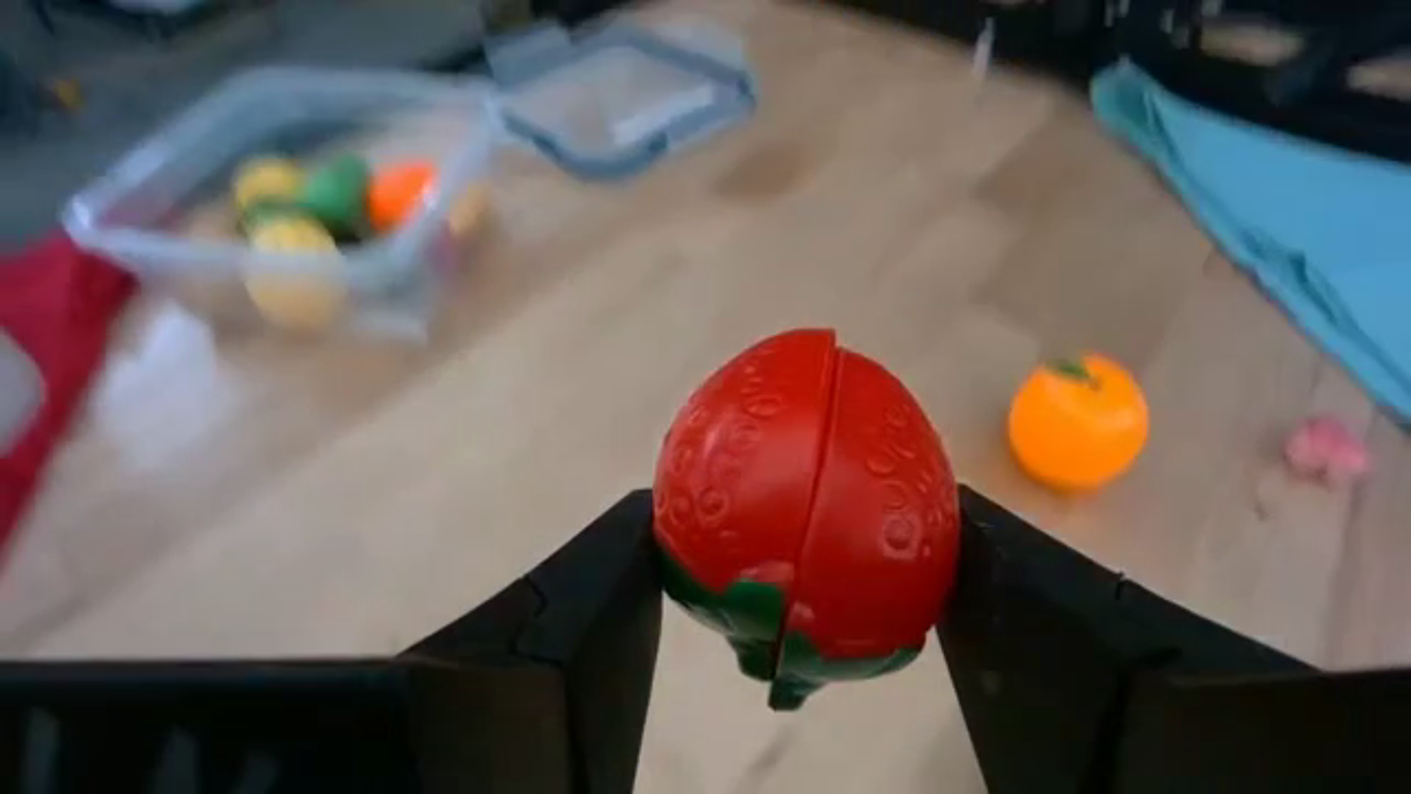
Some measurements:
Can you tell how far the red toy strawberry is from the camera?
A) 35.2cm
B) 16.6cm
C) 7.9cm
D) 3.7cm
C

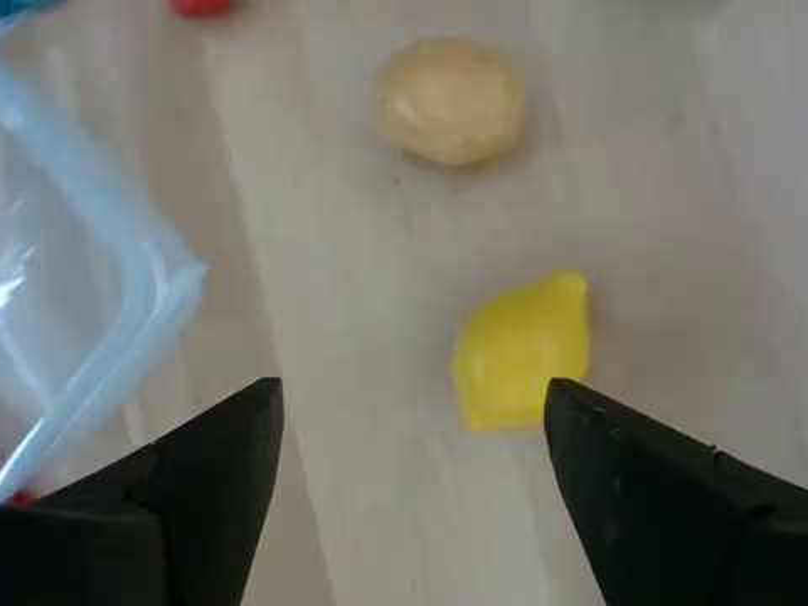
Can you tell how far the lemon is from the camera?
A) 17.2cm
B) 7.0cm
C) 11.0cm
A

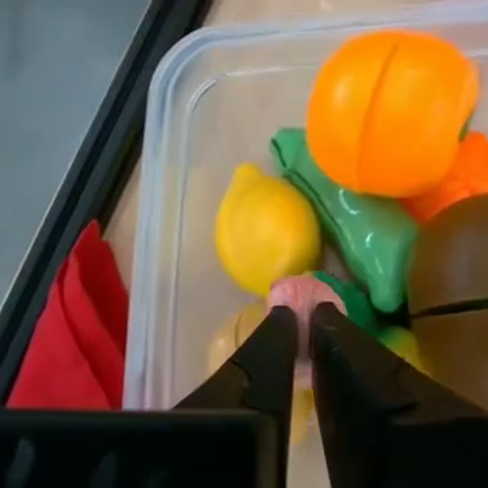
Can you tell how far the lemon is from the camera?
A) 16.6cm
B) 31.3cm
A

